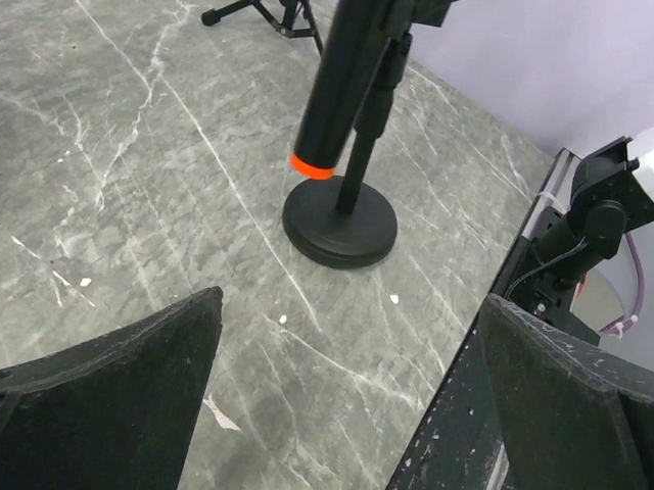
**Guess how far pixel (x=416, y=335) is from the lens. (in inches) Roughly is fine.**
15 in

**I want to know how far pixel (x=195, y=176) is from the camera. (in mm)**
416 mm

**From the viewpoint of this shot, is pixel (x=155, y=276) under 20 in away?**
yes

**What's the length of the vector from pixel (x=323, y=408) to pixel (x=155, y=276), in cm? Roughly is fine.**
16 cm

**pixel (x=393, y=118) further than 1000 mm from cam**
no

